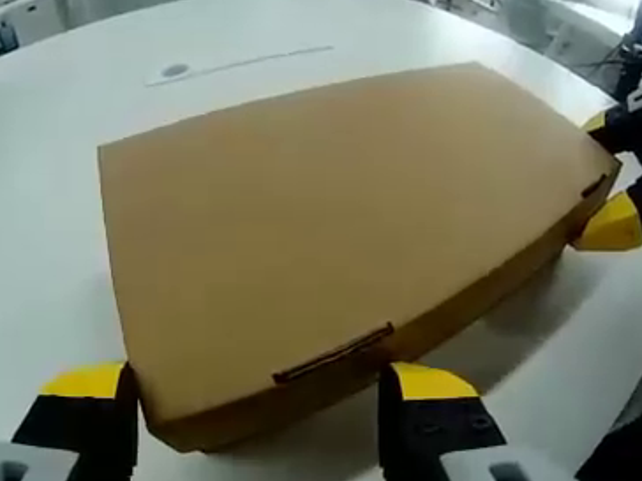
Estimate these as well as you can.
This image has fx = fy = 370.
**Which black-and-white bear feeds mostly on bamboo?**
The giant panda

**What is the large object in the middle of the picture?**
It is a flat brown cardboard box.

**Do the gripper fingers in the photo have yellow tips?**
Yes, they do

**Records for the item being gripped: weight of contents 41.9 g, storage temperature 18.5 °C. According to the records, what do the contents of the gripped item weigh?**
41.9 g

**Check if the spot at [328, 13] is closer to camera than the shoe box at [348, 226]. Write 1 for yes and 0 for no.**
0

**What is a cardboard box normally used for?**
Storing or shipping things

